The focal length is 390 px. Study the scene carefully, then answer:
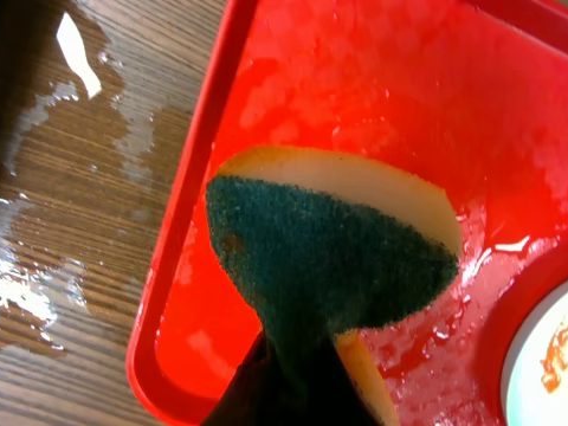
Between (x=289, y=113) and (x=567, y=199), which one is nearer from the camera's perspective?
(x=289, y=113)

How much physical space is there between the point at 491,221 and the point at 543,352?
10.6 centimetres

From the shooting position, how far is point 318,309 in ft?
0.254

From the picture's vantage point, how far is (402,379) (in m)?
0.262

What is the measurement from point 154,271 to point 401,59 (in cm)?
17.9

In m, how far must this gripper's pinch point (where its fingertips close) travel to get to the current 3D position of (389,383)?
0.200

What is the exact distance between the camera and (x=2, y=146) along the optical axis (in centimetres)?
19.5

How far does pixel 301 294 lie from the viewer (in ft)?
0.253

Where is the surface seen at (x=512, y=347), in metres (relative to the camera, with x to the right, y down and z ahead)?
(0.163, 0.096, 0.266)

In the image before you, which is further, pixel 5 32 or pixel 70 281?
pixel 70 281

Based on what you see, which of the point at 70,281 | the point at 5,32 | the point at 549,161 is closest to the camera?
the point at 5,32

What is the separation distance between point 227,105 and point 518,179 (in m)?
0.188

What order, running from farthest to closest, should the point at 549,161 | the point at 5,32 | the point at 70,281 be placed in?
1. the point at 549,161
2. the point at 70,281
3. the point at 5,32

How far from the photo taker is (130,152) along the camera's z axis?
20.5 cm

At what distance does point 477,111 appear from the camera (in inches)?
8.96

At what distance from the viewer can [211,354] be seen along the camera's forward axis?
23.6 centimetres

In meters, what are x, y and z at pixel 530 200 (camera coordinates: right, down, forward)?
(0.163, -0.008, 0.246)

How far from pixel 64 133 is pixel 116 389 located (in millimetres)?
152

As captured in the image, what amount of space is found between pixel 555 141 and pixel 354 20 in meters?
0.152

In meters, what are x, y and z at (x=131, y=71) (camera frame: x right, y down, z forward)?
(-0.077, -0.072, 0.197)

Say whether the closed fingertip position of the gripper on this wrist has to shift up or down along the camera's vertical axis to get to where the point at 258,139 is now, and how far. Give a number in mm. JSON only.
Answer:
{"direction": "up", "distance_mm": 74}

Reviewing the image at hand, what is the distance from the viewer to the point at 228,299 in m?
0.230

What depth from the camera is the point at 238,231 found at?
7.8 cm

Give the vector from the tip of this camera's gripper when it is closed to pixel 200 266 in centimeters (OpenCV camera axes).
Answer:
(-5.0, -0.3, 12.7)

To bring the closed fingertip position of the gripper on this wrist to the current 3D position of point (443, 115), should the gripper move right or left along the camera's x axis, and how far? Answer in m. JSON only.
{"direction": "right", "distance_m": 0.093}

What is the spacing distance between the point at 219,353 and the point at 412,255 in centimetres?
18.9

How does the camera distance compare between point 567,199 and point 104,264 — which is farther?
point 567,199
